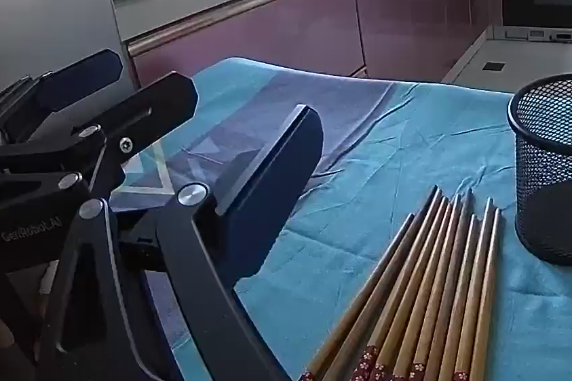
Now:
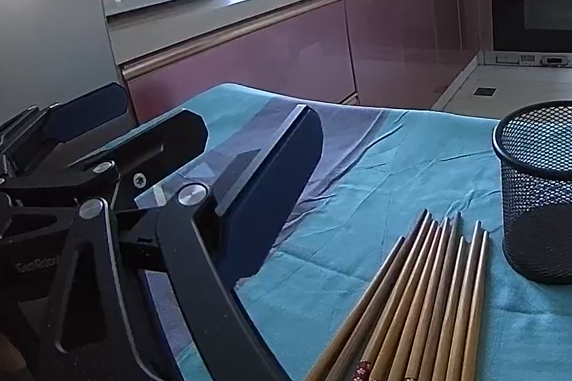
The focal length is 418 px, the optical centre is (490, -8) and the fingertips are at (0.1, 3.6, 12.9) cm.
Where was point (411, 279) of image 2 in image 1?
[420, 259]
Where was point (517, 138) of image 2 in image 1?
[533, 112]
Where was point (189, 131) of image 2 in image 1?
[178, 94]
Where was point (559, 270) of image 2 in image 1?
out of view
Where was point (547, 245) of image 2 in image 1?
[561, 224]
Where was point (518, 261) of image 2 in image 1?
[531, 240]
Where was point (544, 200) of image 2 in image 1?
[560, 177]
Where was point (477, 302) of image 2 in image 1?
[489, 283]
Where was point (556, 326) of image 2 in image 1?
[569, 309]
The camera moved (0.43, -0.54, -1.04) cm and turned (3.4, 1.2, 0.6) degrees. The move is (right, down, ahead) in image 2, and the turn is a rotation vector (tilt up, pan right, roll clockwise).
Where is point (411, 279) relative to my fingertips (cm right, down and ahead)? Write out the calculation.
Match in image 1: (420, 259)
Lens distortion: too large to triangulate
Depth ≈ 21.7 cm
Right of the camera ≈ -5.0 cm
Down from the camera ≈ 18.4 cm
From the fingertips = (right, down, depth) − fingertips = (-5.0, 18.4, 21.7) − (0.1, 3.6, 12.9) = (-5.1, 14.8, 8.8) cm
Is that point where the fingertips would close? no
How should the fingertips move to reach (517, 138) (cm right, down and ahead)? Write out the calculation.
Match in image 1: (533, 112)
Lens distortion: small
Corrected for the turn = (533, 112) rotated by (-3.4, -1.2, -0.6) degrees = (526, 139)
Parallax in x = 526 − 517 = 9 px, too small to triangulate
Depth ≈ 25.6 cm
Right of the camera ≈ 1.8 cm
Down from the camera ≈ 9.4 cm
From the fingertips = (right, down, depth) − fingertips = (1.8, 9.4, 25.6) − (0.1, 3.6, 12.9) = (1.7, 5.8, 12.7) cm
Is that point where the fingertips would close? no
